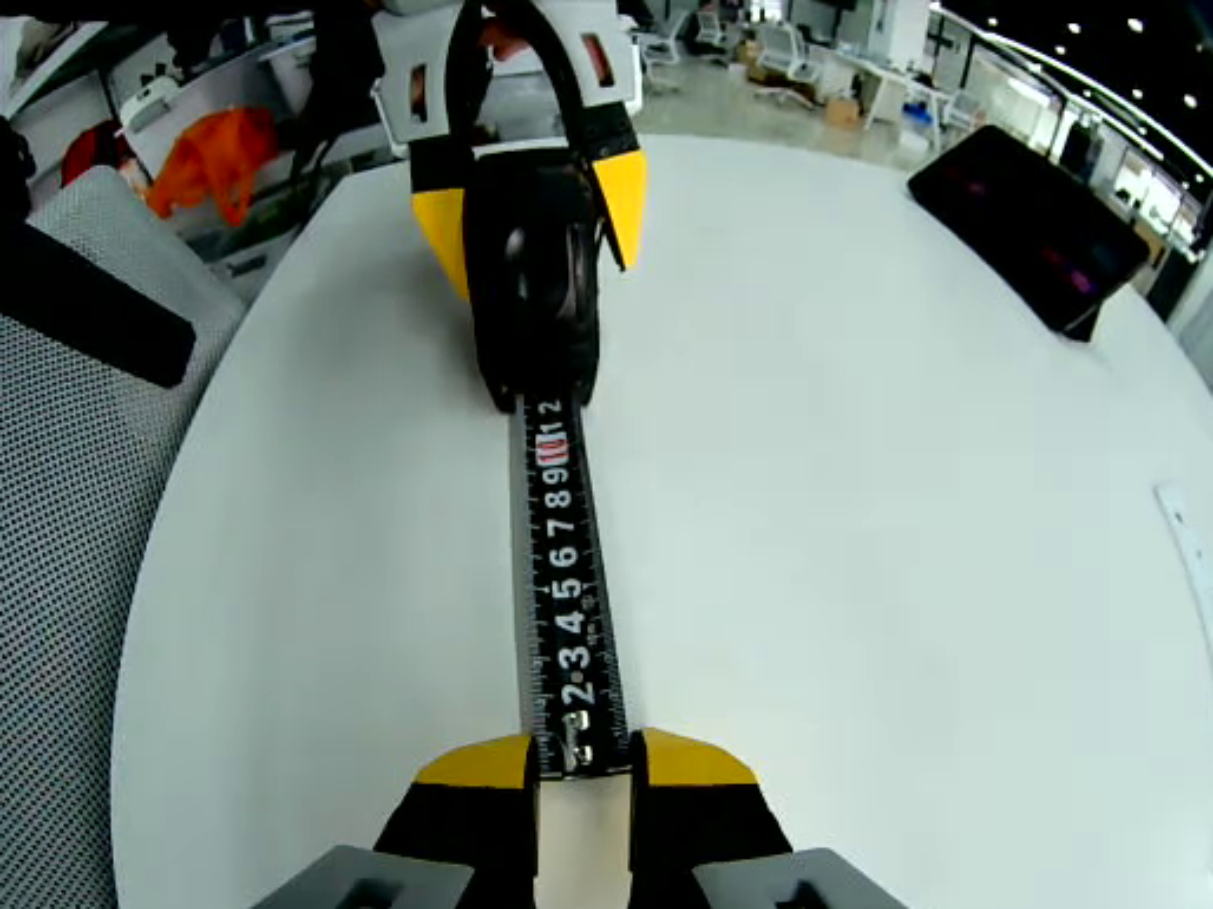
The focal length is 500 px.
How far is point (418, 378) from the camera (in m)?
0.209
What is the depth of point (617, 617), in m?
0.148
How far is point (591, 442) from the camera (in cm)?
18.3
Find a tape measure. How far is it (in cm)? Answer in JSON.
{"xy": [577, 714], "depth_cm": 11.6}
